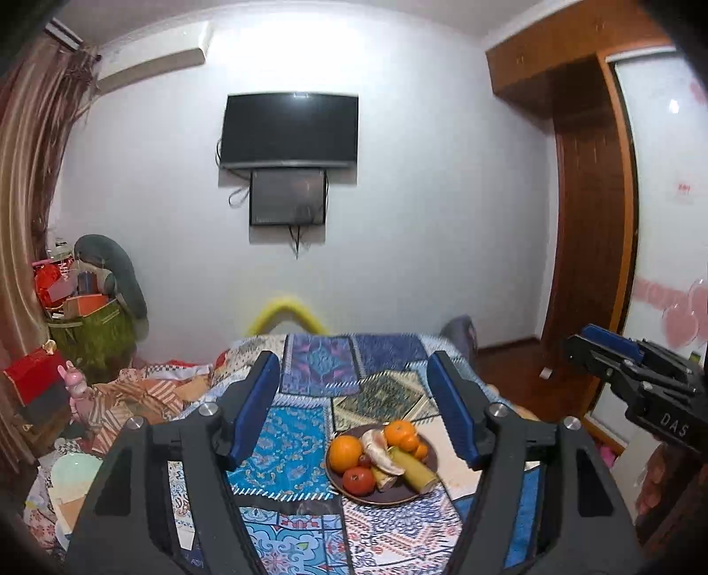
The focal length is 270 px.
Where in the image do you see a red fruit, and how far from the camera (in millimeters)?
(357,481), 324 millimeters

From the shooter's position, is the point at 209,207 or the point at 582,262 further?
the point at 582,262

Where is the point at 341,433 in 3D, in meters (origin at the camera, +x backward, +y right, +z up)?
(-0.462, -0.025, -0.280)

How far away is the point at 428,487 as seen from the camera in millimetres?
312

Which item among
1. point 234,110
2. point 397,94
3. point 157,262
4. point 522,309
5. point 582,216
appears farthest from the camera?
point 522,309

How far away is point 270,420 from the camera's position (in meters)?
0.50

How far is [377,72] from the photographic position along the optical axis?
129.1 cm

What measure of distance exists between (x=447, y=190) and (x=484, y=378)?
4.227 feet

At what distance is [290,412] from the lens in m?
0.54

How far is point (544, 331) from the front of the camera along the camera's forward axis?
1.95 m

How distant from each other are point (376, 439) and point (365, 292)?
47.48 inches

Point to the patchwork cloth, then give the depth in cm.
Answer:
(305, 442), 44.1 cm

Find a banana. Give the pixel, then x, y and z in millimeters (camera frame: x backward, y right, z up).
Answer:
(412,470), at (-343, 89, -284)

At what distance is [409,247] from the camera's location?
5.212 feet

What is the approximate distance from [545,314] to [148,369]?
2.72 m

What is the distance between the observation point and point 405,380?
663 mm

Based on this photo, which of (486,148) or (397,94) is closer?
(397,94)

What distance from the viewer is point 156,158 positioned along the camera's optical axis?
112.1 cm

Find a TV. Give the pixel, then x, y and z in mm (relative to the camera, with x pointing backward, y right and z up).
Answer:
(290, 129), at (-1218, -332, 806)

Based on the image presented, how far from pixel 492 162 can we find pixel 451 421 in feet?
6.57

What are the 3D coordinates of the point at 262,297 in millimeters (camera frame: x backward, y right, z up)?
(-1450, -512, -65)

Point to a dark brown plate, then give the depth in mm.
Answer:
(401,499), 315 mm
